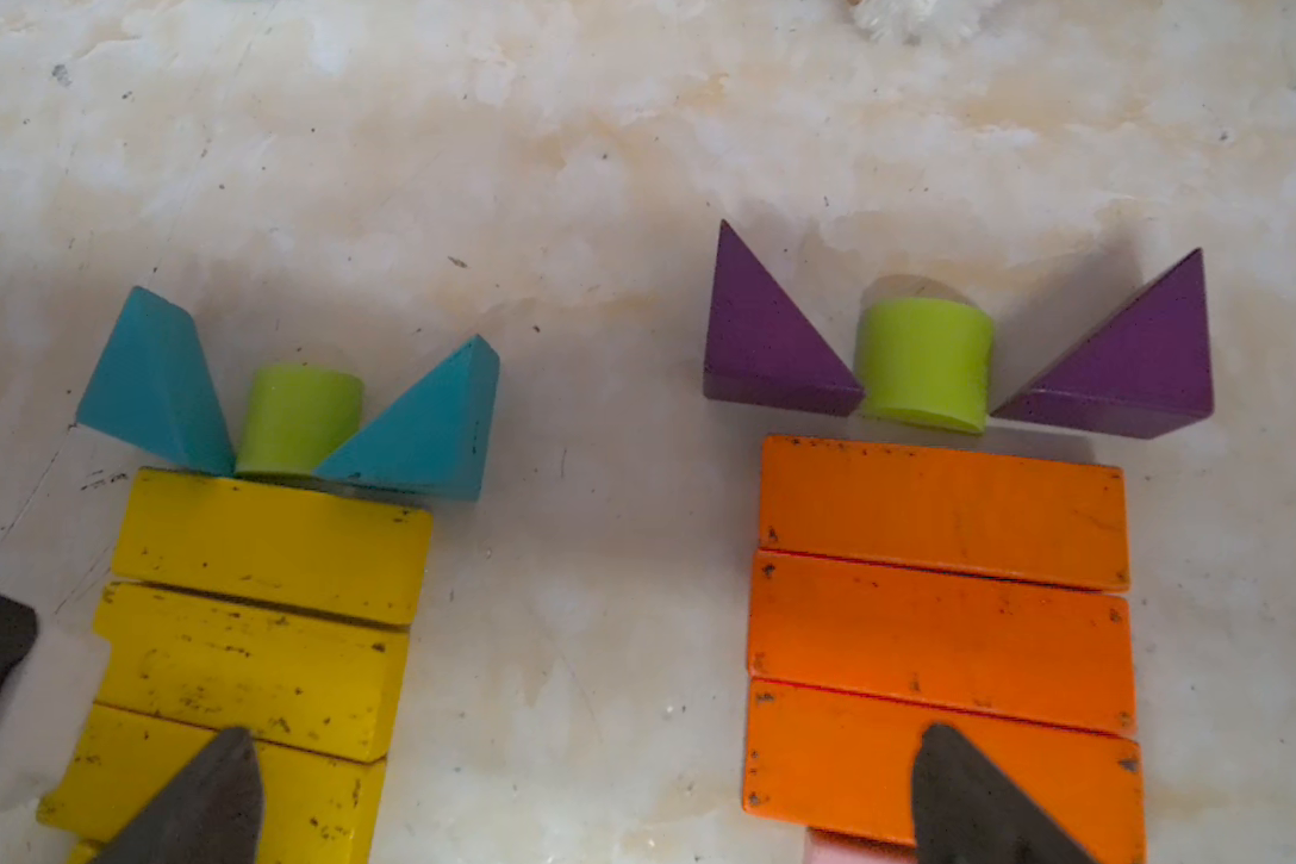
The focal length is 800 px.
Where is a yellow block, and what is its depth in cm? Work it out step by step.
Position in the image: (213, 534)
Edges: (124, 518), (422, 570)
Size in the image = √((422 - 124)² + (570 - 518)²) = 303 px
Real size ≈ 9.2 cm
Depth = focal length · real size / size in the image = 800 · 9.2 / 303 = 24.3 cm
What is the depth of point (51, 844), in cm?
22.9
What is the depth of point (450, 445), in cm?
21.6
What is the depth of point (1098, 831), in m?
0.184
